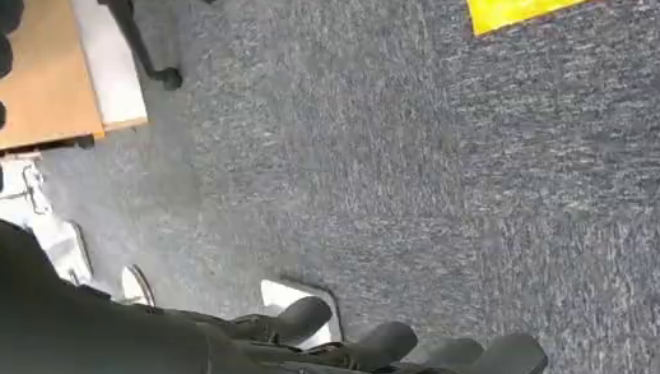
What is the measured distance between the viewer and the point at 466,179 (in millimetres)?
804

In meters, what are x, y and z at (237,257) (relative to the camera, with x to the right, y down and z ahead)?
(-0.248, 0.192, 1.515)

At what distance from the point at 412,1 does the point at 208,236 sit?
1.056 metres

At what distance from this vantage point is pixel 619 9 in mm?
580

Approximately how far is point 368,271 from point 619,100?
0.578 meters

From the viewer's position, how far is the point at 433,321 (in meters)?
0.935

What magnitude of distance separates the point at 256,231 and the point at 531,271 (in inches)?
31.42

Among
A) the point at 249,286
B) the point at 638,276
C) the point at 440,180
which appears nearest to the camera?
the point at 638,276

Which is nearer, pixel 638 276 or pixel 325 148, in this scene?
pixel 638 276

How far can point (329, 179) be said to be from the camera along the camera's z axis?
1084 millimetres

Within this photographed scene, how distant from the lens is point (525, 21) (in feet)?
2.207

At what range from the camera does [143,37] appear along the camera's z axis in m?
1.683

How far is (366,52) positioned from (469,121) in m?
0.234

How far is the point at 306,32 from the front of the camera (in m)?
1.039

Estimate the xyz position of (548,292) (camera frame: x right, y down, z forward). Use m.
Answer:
(0.300, 0.145, 0.730)

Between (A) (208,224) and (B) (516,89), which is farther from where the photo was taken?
(A) (208,224)

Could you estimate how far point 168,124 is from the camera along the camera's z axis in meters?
1.696

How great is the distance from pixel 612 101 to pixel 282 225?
822 millimetres

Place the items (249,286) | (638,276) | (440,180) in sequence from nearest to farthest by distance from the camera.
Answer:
(638,276), (440,180), (249,286)

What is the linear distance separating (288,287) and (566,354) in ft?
2.266

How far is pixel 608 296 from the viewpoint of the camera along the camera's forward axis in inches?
25.94

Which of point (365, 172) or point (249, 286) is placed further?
point (249, 286)

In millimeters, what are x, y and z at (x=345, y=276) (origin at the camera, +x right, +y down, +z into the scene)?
(34, 183, 1121)
